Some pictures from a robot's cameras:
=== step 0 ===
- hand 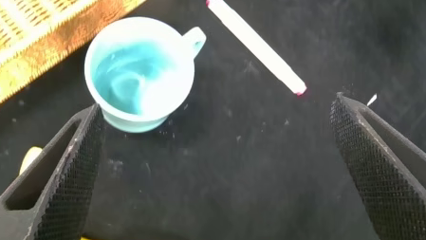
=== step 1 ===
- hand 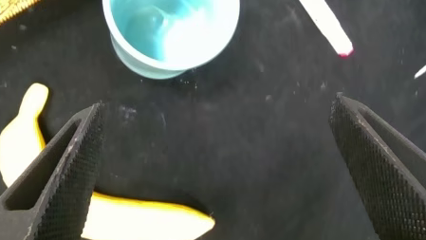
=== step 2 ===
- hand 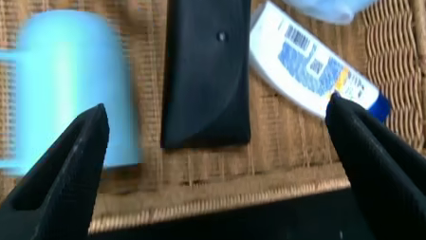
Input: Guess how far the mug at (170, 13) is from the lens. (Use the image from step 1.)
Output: 25.6 cm, roughly.
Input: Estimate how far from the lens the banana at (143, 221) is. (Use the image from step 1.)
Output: The banana at (143, 221) sits about 23.5 cm away.
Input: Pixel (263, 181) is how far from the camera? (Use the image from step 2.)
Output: Somewhere near 26.6 cm.
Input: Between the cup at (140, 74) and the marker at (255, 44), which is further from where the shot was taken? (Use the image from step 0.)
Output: Probably the marker.
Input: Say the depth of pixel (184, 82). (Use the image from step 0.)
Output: 23.7 cm or so.
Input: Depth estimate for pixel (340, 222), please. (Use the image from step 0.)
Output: The camera is 35.1 cm from pixel (340, 222).
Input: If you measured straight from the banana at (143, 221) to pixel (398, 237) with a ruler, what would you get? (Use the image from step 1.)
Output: Somewhere around 18.9 cm.
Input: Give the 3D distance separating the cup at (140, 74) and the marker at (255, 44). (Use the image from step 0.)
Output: Estimated: 14.3 cm.
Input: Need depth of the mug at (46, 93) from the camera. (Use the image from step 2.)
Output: It's 16.7 cm away.
